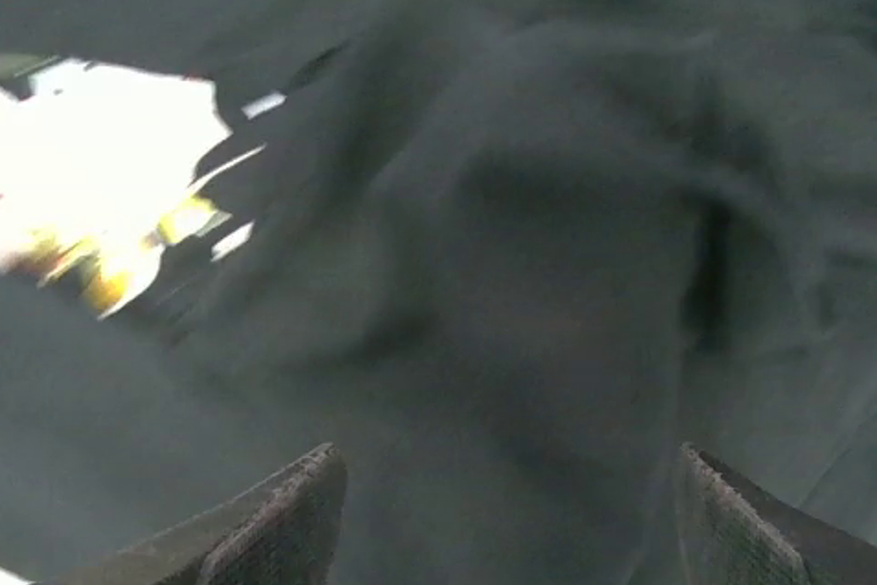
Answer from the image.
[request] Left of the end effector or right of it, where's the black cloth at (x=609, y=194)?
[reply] I'm going with right.
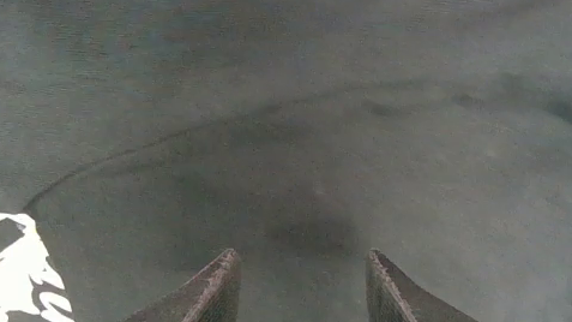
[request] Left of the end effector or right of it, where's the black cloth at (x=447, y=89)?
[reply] I'm going with right.
